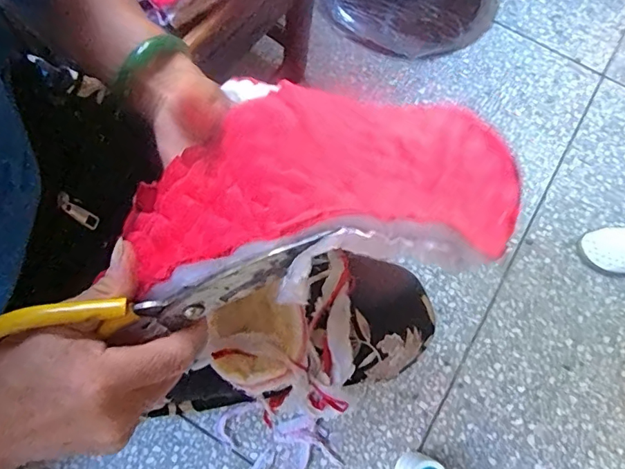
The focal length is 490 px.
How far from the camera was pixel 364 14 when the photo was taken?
1.048 meters

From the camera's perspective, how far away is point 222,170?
285 millimetres

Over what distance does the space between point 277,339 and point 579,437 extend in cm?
70.5

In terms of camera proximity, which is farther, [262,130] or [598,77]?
[598,77]

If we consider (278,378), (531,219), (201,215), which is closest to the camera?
(201,215)

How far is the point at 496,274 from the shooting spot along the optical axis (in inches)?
36.30

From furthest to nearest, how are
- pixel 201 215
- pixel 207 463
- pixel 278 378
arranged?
1. pixel 207 463
2. pixel 278 378
3. pixel 201 215

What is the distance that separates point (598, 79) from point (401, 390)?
0.797 metres

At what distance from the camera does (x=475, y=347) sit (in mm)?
872

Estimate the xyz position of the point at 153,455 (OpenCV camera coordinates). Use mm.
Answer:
(-260, 360, 783)

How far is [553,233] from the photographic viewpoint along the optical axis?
3.151 ft

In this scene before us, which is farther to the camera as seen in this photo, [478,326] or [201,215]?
[478,326]

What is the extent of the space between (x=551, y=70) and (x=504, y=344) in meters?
0.617

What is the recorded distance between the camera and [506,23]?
3.682 feet

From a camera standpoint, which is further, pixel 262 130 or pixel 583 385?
pixel 583 385

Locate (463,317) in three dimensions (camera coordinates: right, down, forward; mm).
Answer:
(270, 149, 893)

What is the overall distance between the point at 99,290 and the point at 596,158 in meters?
1.056

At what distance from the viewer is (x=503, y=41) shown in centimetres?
110.3

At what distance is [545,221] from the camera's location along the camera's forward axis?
970 millimetres

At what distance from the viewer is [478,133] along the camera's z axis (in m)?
0.352

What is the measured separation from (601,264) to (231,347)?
815 millimetres

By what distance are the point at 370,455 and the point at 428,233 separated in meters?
0.673

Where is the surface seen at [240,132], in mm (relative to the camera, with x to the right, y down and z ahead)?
(-43, -61, 291)
